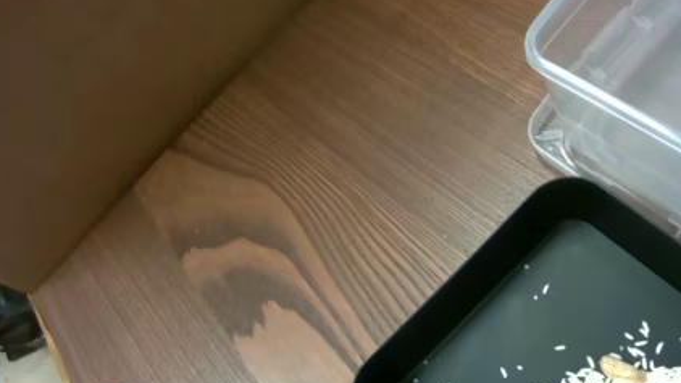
> depth from camera for pixel (572, 217)
12.1 inches
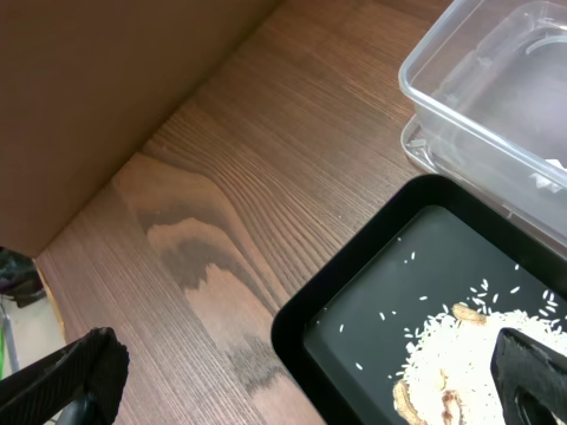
> depth from camera for pixel (111, 406)
3.6 inches
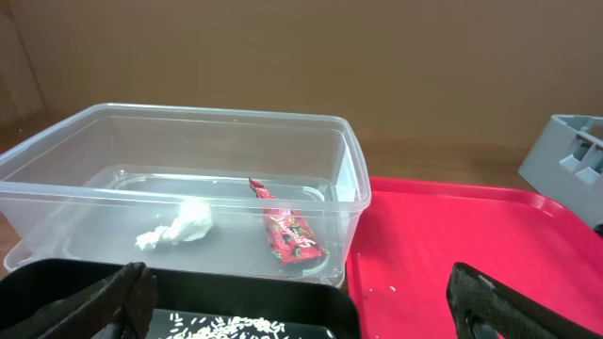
> depth from camera for pixel (185, 79)
23.4 inches
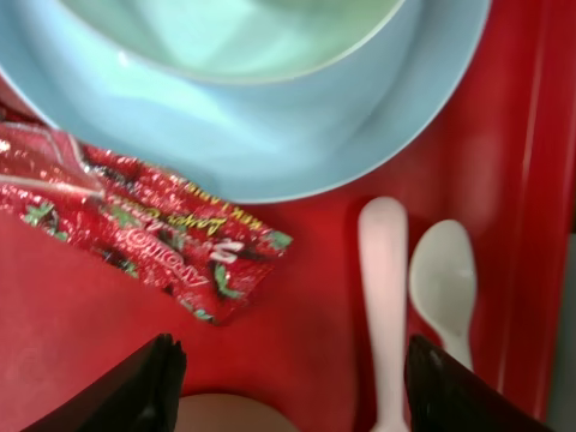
> depth from camera for pixel (35, 208)
5.5 inches
